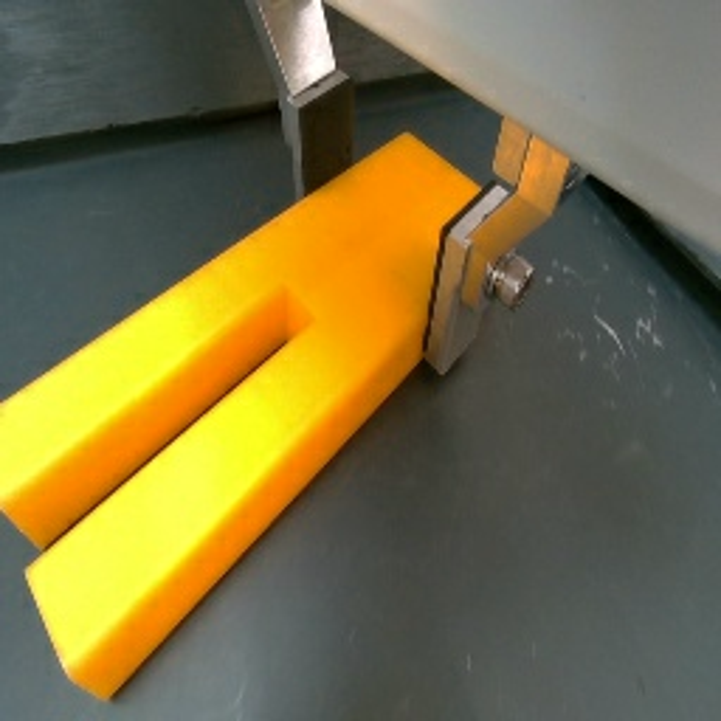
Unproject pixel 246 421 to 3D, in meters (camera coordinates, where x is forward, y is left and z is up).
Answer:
(0.100, 0.024, -0.010)

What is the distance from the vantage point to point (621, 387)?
0.144 m

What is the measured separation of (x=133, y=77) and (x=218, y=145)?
0.037m

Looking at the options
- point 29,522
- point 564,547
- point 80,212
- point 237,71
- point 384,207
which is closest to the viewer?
point 29,522

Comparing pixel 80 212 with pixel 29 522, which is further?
pixel 80 212

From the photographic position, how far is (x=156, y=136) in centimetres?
18.8

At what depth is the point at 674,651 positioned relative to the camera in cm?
10.6

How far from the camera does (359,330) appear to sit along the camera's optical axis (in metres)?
0.114

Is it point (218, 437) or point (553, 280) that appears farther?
point (553, 280)

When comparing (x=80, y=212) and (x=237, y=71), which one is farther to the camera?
(x=237, y=71)

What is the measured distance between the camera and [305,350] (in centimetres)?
11.0

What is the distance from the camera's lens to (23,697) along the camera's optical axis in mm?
92

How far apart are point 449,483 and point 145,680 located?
0.269 feet

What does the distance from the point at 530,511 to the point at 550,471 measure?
0.042 feet

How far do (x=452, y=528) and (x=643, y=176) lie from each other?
0.082 metres

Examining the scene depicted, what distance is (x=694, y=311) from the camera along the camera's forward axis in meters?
0.165

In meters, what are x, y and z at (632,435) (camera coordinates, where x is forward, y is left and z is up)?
(0.136, -0.087, -0.017)

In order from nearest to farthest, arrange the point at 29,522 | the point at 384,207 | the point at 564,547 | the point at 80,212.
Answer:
the point at 29,522 < the point at 564,547 < the point at 384,207 < the point at 80,212

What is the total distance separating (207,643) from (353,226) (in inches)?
3.63

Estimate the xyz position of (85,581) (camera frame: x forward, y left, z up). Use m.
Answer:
(0.083, 0.051, -0.031)

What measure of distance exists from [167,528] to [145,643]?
0.020 m

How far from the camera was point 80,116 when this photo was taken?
172mm

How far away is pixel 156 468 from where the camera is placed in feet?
0.307
